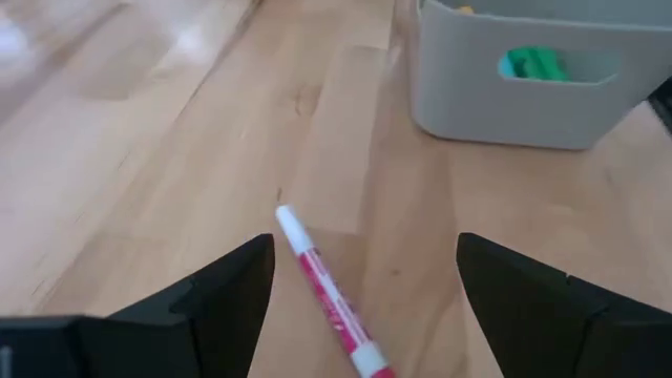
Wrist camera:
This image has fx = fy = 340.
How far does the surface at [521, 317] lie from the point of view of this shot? 8 cm
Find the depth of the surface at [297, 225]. 17 cm
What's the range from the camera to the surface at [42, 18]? 33 cm
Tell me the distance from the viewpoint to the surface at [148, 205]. 19 cm
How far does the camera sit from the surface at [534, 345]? 7 cm
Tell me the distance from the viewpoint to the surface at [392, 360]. 14 cm
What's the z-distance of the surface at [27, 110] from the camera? 24 cm
